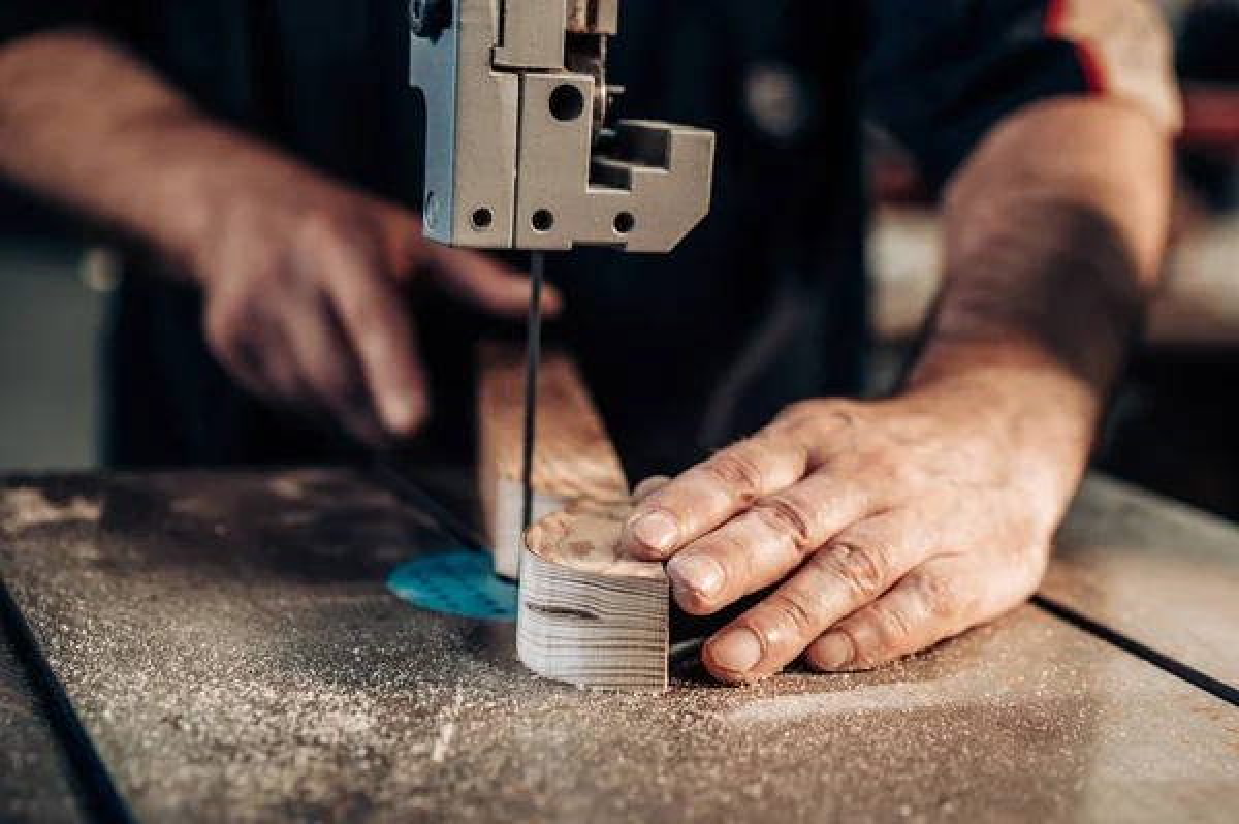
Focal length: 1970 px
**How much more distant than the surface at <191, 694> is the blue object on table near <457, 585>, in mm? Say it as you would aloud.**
One hundred thirty millimetres

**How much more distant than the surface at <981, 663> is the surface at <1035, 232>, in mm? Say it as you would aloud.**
Two hundred fifty-four millimetres

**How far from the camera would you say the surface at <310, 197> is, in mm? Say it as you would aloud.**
One thousand forty-one millimetres

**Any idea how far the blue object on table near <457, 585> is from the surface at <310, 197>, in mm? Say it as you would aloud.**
Two hundred seventy millimetres

